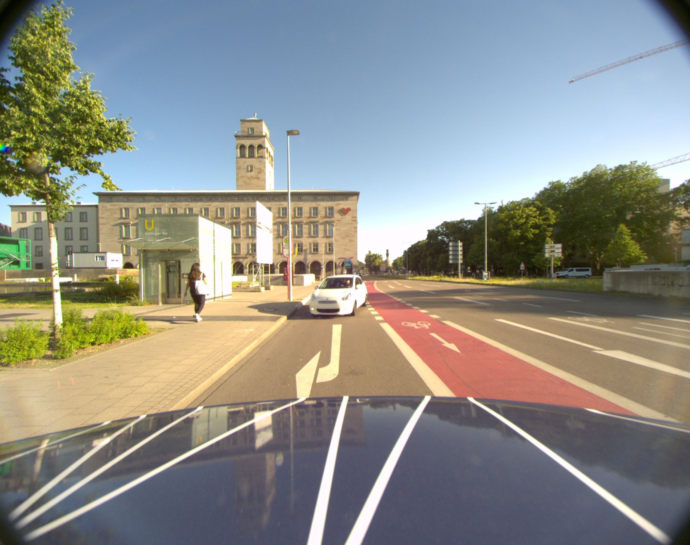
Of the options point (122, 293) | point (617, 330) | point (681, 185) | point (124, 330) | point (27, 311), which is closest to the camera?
point (124, 330)

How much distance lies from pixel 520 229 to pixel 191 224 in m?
66.1

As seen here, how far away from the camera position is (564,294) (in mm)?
13702

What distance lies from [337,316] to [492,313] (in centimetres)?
577

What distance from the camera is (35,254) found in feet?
191

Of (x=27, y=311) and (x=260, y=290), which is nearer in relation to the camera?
(x=27, y=311)

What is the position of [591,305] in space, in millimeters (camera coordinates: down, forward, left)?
(1237, 9942, -10062)

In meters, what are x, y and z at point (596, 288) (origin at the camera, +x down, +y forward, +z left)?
(0.70, 13.05, -13.48)

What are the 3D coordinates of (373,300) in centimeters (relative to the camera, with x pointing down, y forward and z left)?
(147, 1422, -161)

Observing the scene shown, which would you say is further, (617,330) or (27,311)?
(27,311)

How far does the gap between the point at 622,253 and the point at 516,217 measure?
90.4 feet

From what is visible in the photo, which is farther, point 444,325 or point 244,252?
point 244,252

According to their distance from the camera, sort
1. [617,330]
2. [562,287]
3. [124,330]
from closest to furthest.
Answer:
[124,330]
[617,330]
[562,287]

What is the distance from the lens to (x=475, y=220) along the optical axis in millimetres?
71706

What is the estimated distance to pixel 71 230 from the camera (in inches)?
2297

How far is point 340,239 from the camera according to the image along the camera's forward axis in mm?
56019

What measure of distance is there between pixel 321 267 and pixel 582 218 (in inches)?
2286

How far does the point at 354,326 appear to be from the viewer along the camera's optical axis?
768cm

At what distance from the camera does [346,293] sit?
868 cm

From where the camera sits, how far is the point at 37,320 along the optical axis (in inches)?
316

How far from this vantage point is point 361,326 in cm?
762

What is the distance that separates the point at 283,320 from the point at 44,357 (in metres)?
5.14

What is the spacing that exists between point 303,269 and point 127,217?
135 feet
